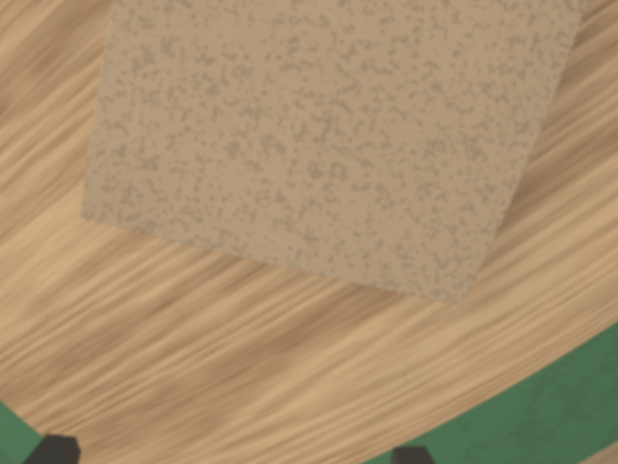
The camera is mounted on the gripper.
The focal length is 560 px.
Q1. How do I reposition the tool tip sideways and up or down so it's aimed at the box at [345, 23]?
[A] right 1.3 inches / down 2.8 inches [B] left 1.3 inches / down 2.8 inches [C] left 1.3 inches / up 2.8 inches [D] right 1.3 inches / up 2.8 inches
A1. [D] right 1.3 inches / up 2.8 inches

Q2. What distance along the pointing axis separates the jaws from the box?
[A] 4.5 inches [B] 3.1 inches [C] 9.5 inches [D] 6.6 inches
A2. [A] 4.5 inches

